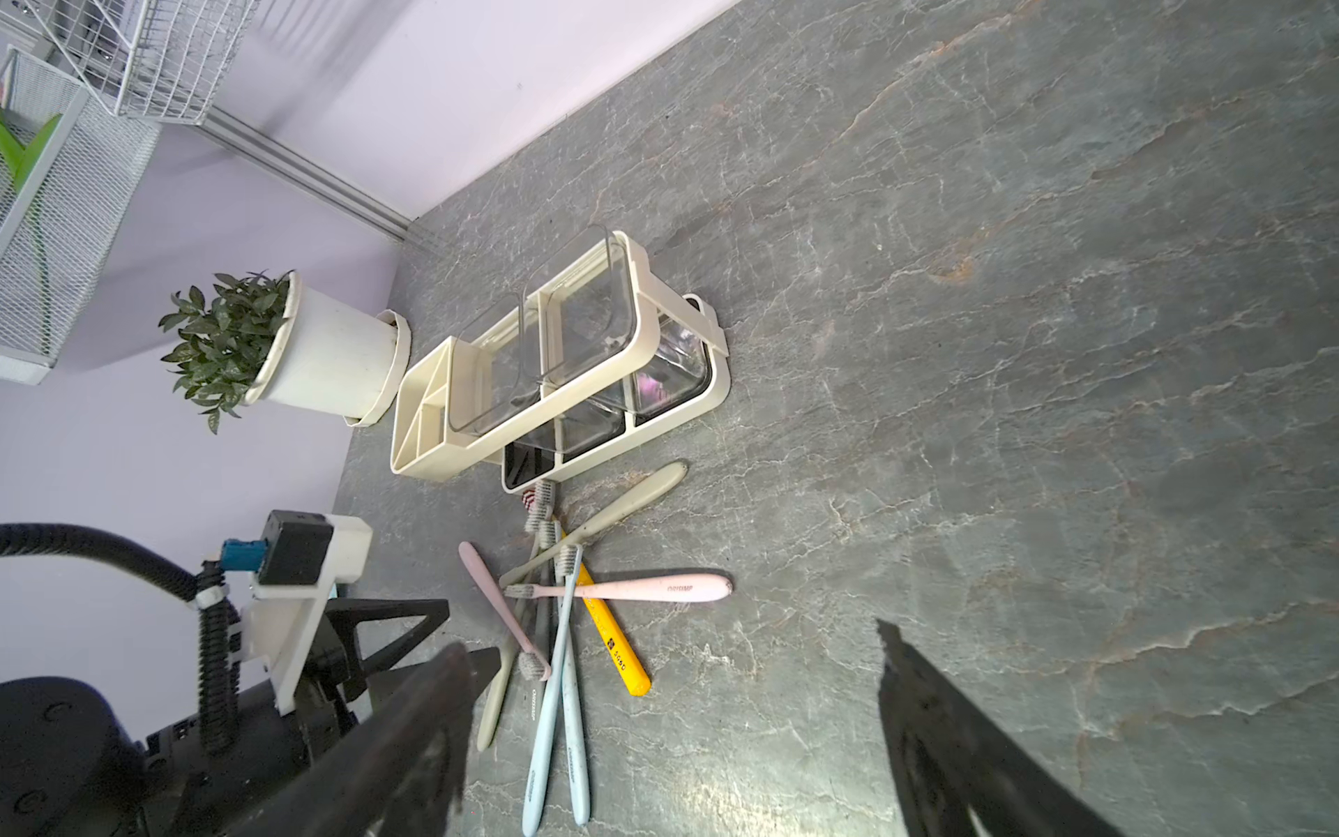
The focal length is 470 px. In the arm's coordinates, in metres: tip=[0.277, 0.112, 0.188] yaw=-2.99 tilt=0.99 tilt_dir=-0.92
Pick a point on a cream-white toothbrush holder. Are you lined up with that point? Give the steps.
Cream-white toothbrush holder: at (556, 376)
Going straight down, the gripper lands at: (888, 632)
Gap right in the image ≈ -0.144 m
Gap up in the image ≈ 0.128 m
Image right, in the arm's axes = (cos(yaw), sin(yaw)) = (cos(-2.99), sin(-2.99)) = (-0.989, -0.151)
Image up, in the arm's axes = (-sin(yaw), cos(yaw)) = (0.151, -0.989)
Move = gap right × image right + gap up × image up = -0.144 × (-0.989, -0.151) + 0.128 × (0.151, -0.989) = (0.162, -0.105) m
New position = tip + move = (0.277, 0.112) + (0.162, -0.105) = (0.439, 0.007) m
Length of the move = √(0.162² + (-0.105)²) = 0.193 m
Lined up (within 0.02 m)? 0.193 ≥ 0.02, so no
